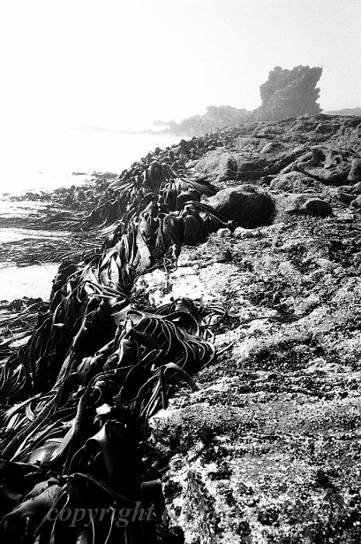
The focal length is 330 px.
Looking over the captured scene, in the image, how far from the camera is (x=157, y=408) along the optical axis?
1.55 m

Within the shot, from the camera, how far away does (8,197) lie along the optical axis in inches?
286

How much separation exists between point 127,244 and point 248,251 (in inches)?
55.7

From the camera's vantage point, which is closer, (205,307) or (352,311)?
(352,311)

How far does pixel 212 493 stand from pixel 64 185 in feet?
28.7

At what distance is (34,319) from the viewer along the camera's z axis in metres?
3.01

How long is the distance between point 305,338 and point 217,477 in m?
0.90

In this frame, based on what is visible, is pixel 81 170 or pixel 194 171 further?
pixel 81 170

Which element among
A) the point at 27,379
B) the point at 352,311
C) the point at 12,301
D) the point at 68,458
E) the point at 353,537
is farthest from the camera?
the point at 12,301

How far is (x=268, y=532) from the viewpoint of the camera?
37.7 inches

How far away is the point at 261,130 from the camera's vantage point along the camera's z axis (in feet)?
32.5

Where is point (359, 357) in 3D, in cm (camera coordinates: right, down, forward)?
(85, 41, 156)

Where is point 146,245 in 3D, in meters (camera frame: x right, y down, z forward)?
(-0.36, -0.28, 3.49)

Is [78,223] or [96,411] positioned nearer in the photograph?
[96,411]

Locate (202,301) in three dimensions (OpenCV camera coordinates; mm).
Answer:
(162, 218, 2398)

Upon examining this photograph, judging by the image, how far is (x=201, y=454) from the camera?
1259 millimetres

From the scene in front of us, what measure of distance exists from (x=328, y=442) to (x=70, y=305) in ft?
6.93

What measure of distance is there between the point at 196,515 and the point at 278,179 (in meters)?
4.10

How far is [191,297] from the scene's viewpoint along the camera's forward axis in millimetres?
2486

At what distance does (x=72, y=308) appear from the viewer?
2668 millimetres

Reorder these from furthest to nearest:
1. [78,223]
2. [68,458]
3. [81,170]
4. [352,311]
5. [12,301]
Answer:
[81,170] > [78,223] > [12,301] > [352,311] > [68,458]

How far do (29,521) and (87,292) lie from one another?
1.75 m

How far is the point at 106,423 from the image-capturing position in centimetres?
140
